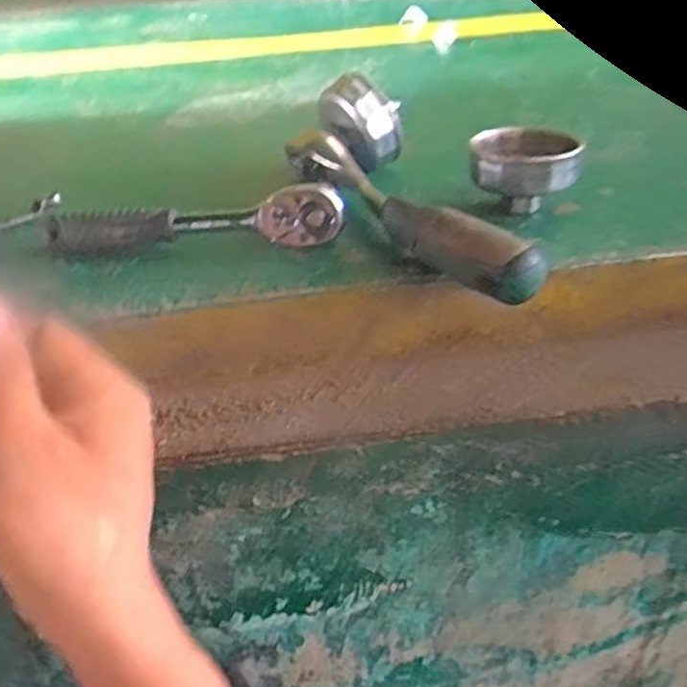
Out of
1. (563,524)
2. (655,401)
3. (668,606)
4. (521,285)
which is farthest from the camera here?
(668,606)

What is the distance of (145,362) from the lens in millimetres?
384

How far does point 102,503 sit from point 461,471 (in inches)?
7.98

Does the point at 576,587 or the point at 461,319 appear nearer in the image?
the point at 461,319

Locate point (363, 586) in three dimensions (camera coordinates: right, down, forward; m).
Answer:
(0.012, 0.152, 0.423)

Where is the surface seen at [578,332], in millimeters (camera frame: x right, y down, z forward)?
(143, -7, 411)

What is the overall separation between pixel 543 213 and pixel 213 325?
0.742ft

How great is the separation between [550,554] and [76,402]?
308 millimetres

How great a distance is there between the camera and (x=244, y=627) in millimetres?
431

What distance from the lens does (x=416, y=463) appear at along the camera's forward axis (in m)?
0.372

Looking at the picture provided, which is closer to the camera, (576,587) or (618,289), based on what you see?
(618,289)

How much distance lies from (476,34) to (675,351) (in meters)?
0.759

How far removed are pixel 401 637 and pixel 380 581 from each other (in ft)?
0.203

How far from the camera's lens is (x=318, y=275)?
0.389 meters

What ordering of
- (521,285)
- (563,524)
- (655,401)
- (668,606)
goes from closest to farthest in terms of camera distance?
1. (521,285)
2. (655,401)
3. (563,524)
4. (668,606)

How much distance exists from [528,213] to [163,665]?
0.338 metres

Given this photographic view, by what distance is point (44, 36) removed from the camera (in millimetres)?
1174

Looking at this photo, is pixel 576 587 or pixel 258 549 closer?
pixel 258 549

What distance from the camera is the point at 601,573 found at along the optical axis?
43.7 cm

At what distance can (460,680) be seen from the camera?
0.493 m

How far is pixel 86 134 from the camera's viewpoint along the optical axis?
2.180ft

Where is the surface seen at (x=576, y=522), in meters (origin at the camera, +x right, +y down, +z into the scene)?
(0.142, 0.109, 0.410)

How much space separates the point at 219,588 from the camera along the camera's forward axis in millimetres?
409
